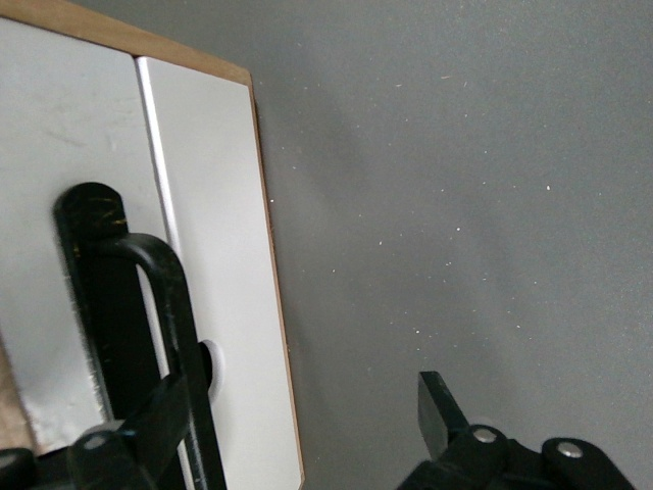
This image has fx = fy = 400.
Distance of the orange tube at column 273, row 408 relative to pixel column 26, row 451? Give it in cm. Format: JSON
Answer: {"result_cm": null}
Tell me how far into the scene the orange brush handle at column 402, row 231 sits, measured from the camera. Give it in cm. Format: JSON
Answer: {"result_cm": null}
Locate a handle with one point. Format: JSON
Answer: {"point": [180, 306]}
